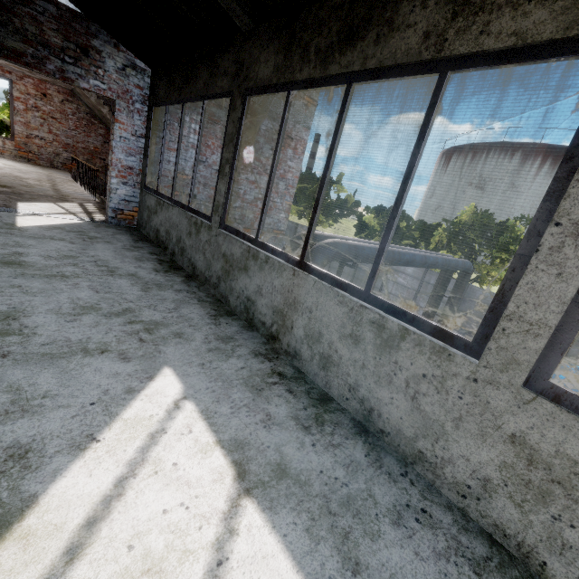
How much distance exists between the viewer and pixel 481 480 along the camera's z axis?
1555 millimetres

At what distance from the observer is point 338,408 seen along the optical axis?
2.19 meters

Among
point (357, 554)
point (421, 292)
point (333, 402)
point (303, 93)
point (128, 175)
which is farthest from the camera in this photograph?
point (421, 292)

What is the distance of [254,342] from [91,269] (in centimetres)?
227

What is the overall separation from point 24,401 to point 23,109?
50.4 ft

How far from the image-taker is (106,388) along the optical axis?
1802 mm

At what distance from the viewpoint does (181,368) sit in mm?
2162

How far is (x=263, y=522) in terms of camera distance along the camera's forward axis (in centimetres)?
130

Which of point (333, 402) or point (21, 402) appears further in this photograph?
point (333, 402)

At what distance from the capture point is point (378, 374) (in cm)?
200

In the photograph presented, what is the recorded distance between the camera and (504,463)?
1.48 m

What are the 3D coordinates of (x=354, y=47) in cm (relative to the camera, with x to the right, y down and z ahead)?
(47, -175, 209)

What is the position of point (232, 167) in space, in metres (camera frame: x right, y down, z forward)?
(-0.67, -1.42, 3.37)

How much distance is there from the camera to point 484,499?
1547 mm

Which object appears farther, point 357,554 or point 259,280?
point 259,280

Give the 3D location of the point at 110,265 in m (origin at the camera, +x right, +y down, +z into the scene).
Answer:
(-2.30, -0.31, 3.73)

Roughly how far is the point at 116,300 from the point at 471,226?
23686 millimetres

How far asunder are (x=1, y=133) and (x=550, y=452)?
121 ft

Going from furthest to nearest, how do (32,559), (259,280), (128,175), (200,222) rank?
(128,175), (200,222), (259,280), (32,559)

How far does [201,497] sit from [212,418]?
1.59 ft

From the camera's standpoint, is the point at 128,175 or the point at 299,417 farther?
the point at 128,175

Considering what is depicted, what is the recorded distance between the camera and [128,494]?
1.27m

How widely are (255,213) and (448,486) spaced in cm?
719
